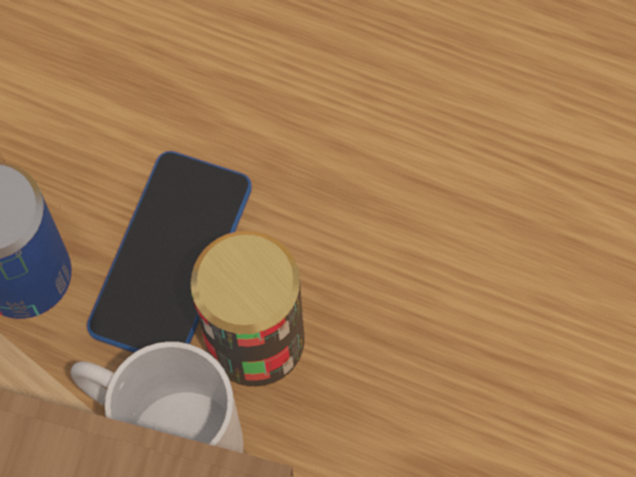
The spot at pixel 106,386 appears at a camera distance of 102.6 centimetres.
The image puts the spot at pixel 26,23 at a depth of 121.9 centimetres.
The range from the camera to the spot at pixel 397,413 is 110.7 centimetres.
The distance from the camera to the can at 249,307 is 100.7 centimetres.
distance from the mug at 168,394 to the phone at 166,252 is roughly 10.0 centimetres
